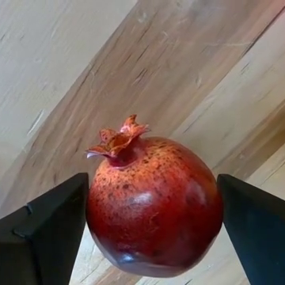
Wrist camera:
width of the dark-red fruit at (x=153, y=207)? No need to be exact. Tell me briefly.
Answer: 0.04 m wide.
